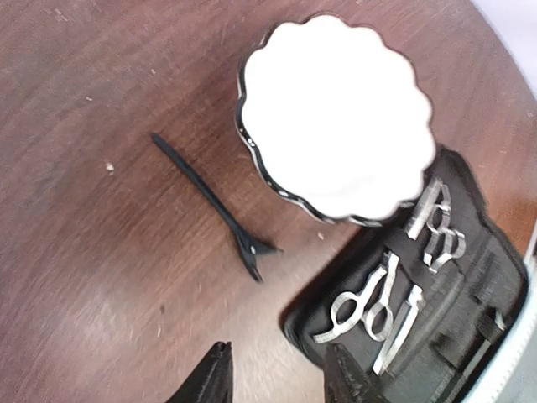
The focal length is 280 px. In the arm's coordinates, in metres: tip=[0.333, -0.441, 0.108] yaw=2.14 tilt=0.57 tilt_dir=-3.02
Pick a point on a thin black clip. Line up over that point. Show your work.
Thin black clip: pixel (216, 203)
Going straight down, the gripper lands at: (241, 299)
Gap right in the image ≈ -0.018 m
Gap up in the image ≈ 0.063 m
Image right, in the arm's axes = (cos(yaw), sin(yaw)) = (cos(2.14), sin(2.14)) = (-0.539, 0.842)
Image up, in the arm's axes = (-sin(yaw), cos(yaw)) = (-0.842, -0.539)
Move = gap right × image right + gap up × image up = -0.018 × (-0.539, 0.842) + 0.063 × (-0.842, -0.539) = (-0.043, -0.049) m
Goal = tip + move = (0.333, -0.441) + (-0.043, -0.049) = (0.290, -0.490) m
Distance to move = √((-0.043)² + (-0.049)²) = 0.065 m
Already lined up (within 0.02 m)? 0.065 ≥ 0.02, so no
